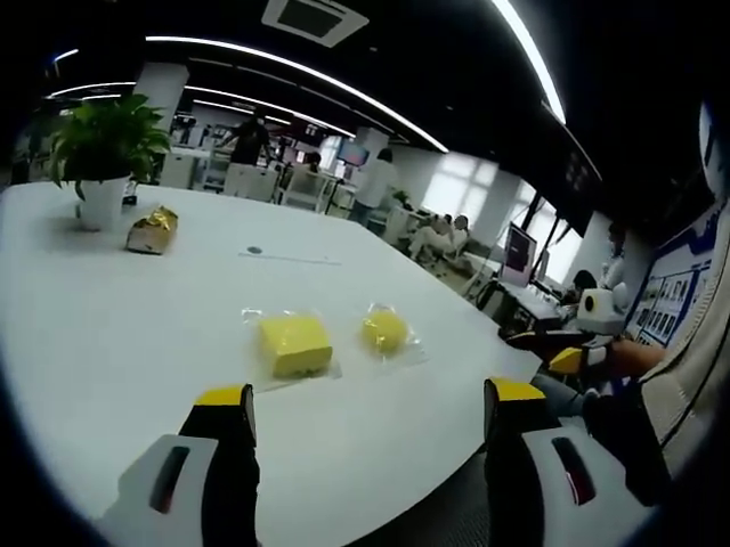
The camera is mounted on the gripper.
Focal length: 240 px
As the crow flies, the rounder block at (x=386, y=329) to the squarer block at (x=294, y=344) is 17 centimetres.
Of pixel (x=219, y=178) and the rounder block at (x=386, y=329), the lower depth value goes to the rounder block at (x=386, y=329).
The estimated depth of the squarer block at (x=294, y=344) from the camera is 28 centimetres.
